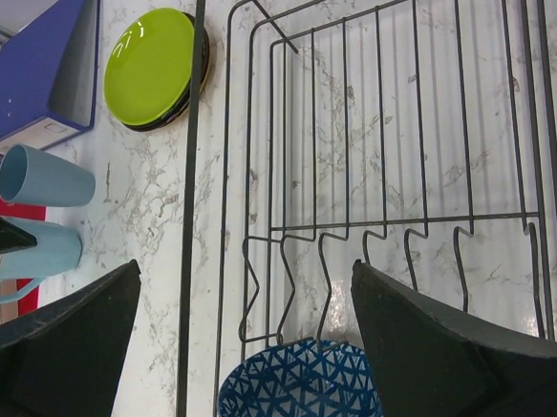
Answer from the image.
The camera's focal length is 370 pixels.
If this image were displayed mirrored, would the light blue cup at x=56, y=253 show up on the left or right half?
right
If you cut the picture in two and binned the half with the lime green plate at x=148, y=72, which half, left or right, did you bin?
left
